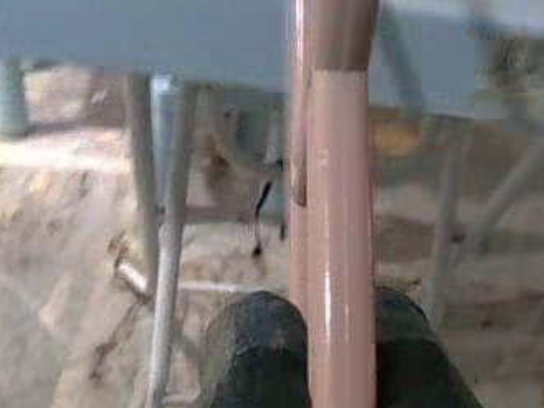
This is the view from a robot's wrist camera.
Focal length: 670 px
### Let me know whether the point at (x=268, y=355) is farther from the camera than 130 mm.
No.

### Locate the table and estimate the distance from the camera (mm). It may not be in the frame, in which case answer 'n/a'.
(x=162, y=294), 800 mm

